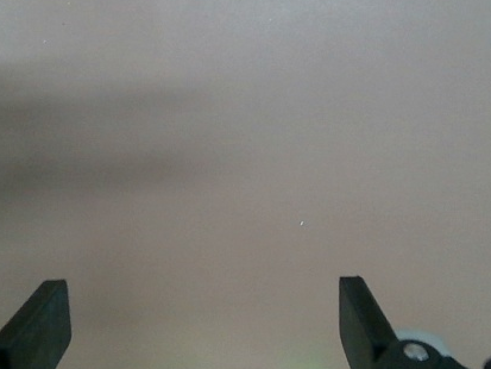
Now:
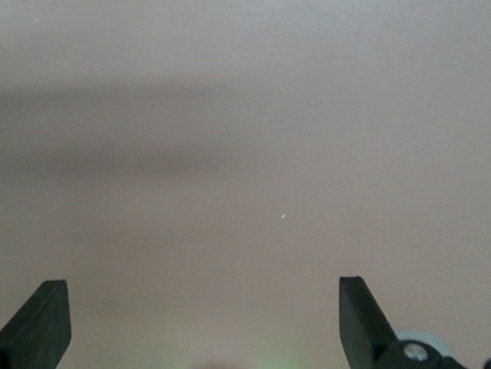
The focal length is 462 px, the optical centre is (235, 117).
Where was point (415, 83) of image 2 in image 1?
[425, 84]
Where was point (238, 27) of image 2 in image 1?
[248, 38]
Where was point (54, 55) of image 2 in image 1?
[63, 75]
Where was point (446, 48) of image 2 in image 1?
[453, 48]
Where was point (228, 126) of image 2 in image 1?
[243, 137]
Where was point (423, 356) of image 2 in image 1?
on the gripper
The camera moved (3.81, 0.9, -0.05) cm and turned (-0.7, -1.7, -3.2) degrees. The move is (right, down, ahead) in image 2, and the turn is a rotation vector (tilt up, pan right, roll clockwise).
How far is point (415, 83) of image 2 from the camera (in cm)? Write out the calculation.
Same point in image 1: (425, 84)
Lens distortion: small
Corrected for the turn = (425, 84) rotated by (0.7, 1.7, 3.2) degrees = (443, 89)
Parallax in x = 443 - 415 = 28 px
Pixels from centre = 443 - 235 = 208 px
Depth = (focal length * move right - pixels from centre * move ahead) / parallax = (462 * 3.81 - 208 * (-0.05)) / 28 = (1760.22 - (-10.4)) / 28 = 1770.62 / 28 = 63.2 cm
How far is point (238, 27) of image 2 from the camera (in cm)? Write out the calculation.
Same point in image 1: (248, 38)
Lens distortion: small
Corrected for the turn = (248, 38) rotated by (0.7, 1.7, 3.2) degrees = (266, 33)
Parallax in x = 266 - 238 = 28 px
Pixels from centre = 266 - 235 = 31 px
Depth = (focal length * move right - pixels from centre * move ahead) / parallax = (462 * 3.81 - 31 * (-0.05)) / 28 = (1760.22 - (-1.55)) / 28 = 1761.77 / 28 = 62.9 cm
